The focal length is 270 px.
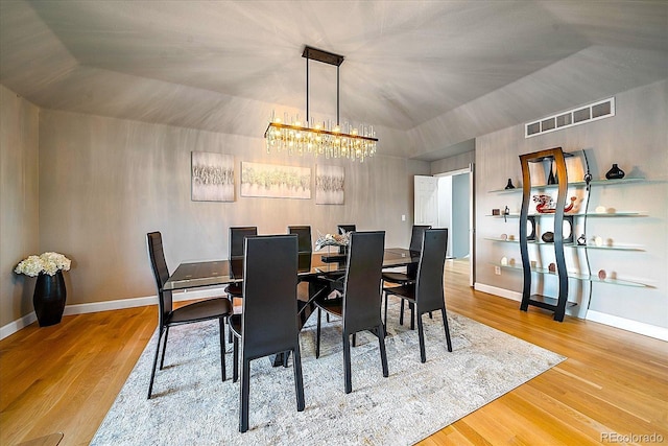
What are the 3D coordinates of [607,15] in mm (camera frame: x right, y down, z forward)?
(2081, -1577, 2084)

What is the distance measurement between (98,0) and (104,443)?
2.83 m

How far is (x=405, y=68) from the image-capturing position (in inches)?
115

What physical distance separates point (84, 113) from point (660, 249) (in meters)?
6.57

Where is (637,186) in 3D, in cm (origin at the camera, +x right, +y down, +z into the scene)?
(313, -38, 284)

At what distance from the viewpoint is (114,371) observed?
2158 mm

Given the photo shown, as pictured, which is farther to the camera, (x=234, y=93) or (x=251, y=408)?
(x=234, y=93)

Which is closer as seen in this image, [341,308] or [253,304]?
[253,304]

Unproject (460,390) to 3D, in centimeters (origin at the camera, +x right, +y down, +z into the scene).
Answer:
(87, 115, 189)

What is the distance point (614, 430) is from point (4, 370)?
4.20 meters

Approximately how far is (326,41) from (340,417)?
291 centimetres

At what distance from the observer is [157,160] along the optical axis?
3805mm

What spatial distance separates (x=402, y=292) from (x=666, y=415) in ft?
5.61

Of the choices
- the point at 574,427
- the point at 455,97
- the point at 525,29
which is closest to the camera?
the point at 574,427

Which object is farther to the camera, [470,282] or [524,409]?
[470,282]

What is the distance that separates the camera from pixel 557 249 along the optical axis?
10.4ft

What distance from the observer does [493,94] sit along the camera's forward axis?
348 cm

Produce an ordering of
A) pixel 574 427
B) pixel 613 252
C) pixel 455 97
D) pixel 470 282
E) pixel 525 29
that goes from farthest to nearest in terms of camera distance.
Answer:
1. pixel 470 282
2. pixel 455 97
3. pixel 613 252
4. pixel 525 29
5. pixel 574 427

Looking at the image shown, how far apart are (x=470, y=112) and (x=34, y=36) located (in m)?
4.72

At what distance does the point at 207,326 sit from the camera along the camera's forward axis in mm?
3080

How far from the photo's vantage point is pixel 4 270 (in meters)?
2.73

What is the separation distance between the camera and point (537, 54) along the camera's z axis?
8.70 ft

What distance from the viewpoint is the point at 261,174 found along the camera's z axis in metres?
4.39
